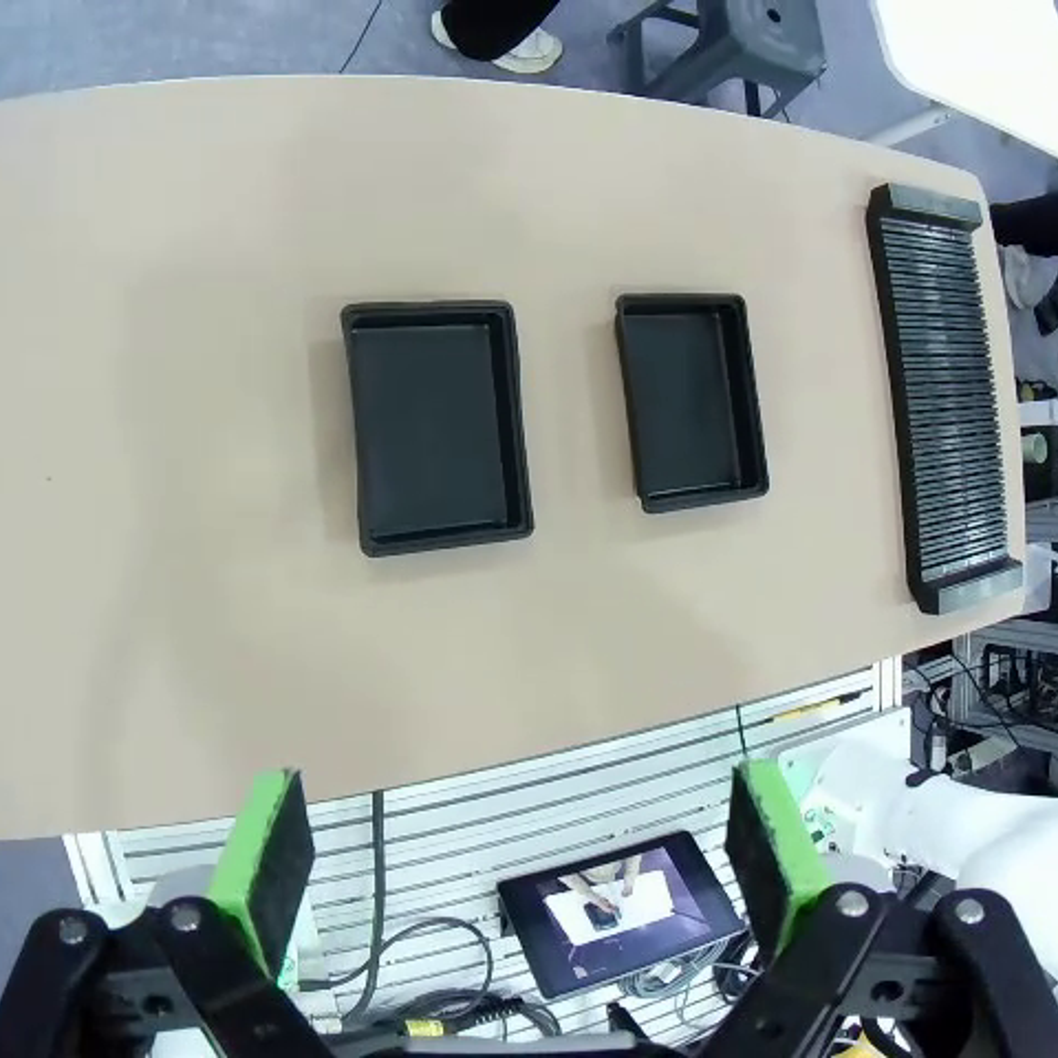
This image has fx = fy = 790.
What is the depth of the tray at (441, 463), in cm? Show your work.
True span ~ 13.1 cm
Edges: (355, 431), (520, 418)
Span in pixels = sqrt((520 - 355)**2 + (431 - 418)**2) = 166 px
Depth = focal length * true span / span in pixels = 790 * 13.1 / 166 = 62.3 cm
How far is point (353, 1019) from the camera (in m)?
0.745
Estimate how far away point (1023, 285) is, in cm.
218.1
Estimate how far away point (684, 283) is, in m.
0.703
